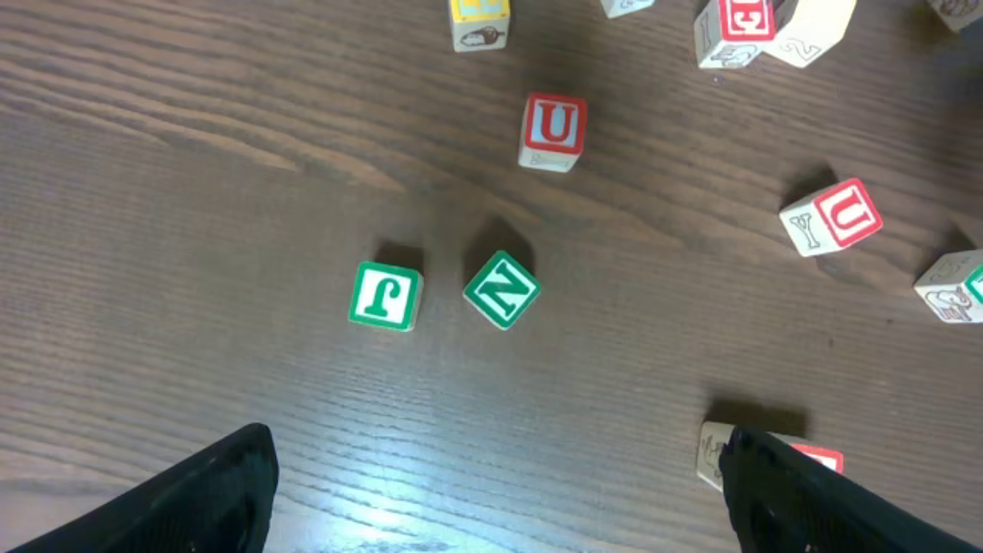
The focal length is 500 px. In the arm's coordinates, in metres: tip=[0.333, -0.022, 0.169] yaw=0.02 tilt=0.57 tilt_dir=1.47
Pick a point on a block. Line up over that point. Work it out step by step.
Block: pixel (831, 220)
Going straight down, the gripper lands at: (466, 375)
Offset right in the picture ≈ 0.189 m
Offset up in the picture ≈ 0.083 m
Picture right, in the arm's axes = (cos(yaw), sin(yaw)) = (cos(0.02), sin(0.02)) = (1.000, 0.020)
Picture up, in the arm's axes = (-sin(yaw), cos(yaw)) = (-0.020, 1.000)
Move = offset right * picture right + offset up * picture up = 0.189 * (1.000, 0.020) + 0.083 * (-0.020, 1.000) = (0.187, 0.087) m
Goal = tip + move = (0.333, -0.022) + (0.187, 0.087) = (0.520, 0.065) m
Length of the move = sqrt(0.187^2 + 0.087^2) = 0.206 m
Lined up to begin with (within 0.02 m)? 0.206 >= 0.02, so no
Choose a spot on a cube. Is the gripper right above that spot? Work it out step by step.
Cube: pixel (555, 115)
Going straight down, the gripper lands at: (466, 375)
Offset right in the picture ≈ 0.042 m
Offset up in the picture ≈ 0.133 m
Picture right, in the arm's axes = (cos(yaw), sin(yaw)) = (cos(0.02), sin(0.02)) = (1.000, 0.020)
Picture up, in the arm's axes = (-sin(yaw), cos(yaw)) = (-0.020, 1.000)
Move = offset right * picture right + offset up * picture up = 0.042 * (1.000, 0.020) + 0.133 * (-0.020, 1.000) = (0.039, 0.134) m
Goal = tip + move = (0.333, -0.022) + (0.039, 0.134) = (0.372, 0.112) m
Length of the move = sqrt(0.039^2 + 0.134^2) = 0.140 m
Lined up (within 0.02 m)? 0.140 >= 0.02, so no
